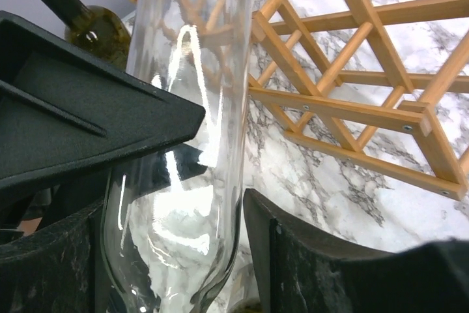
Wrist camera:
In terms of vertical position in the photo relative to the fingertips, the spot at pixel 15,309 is further down.
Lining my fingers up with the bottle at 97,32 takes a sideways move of 0.106 m left.
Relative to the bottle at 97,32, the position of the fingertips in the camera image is lower.
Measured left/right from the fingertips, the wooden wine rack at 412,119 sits 0.166 m right.
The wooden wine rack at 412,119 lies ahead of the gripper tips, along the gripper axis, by 0.074 m.
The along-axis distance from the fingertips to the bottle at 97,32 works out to 0.233 m.
